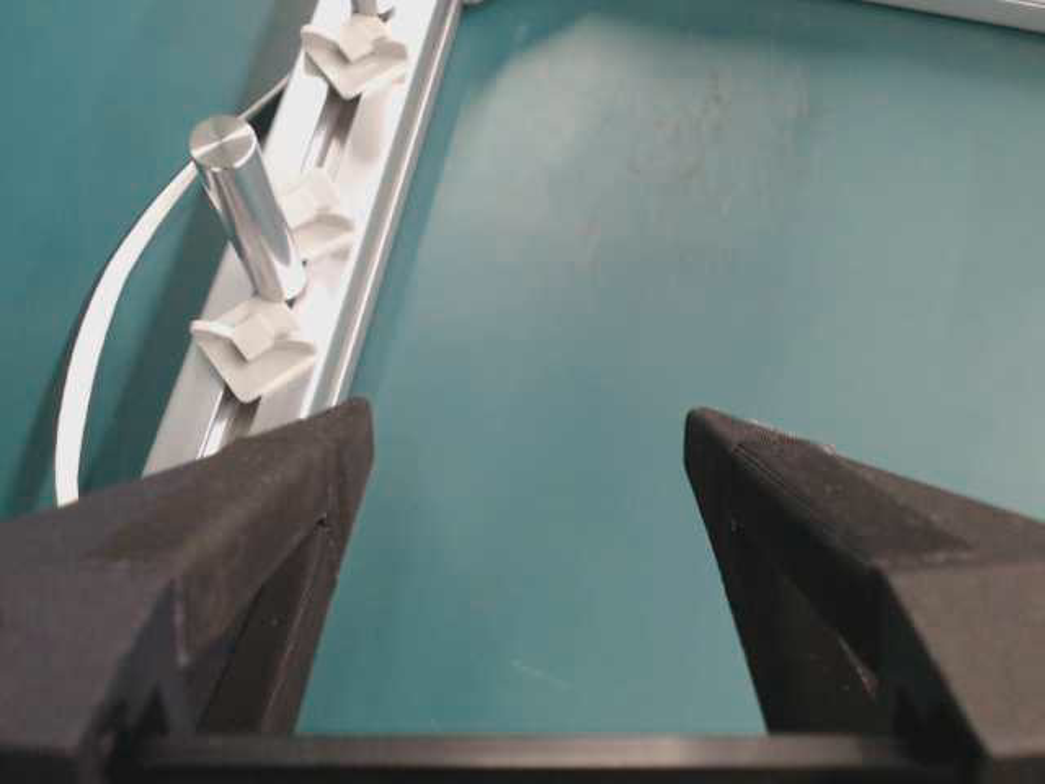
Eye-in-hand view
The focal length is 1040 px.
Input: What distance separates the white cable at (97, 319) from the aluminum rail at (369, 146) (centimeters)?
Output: 8.2 cm
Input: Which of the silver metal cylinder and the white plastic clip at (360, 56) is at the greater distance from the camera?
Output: the white plastic clip
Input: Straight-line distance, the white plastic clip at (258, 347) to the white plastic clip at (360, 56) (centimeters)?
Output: 8.0 cm
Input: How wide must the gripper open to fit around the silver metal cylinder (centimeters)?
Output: 1.2 cm
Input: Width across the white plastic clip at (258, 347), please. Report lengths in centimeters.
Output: 2.0 cm
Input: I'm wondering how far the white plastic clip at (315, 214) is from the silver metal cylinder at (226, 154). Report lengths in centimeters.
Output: 4.8 cm
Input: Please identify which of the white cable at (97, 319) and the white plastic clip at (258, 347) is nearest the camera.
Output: the white plastic clip
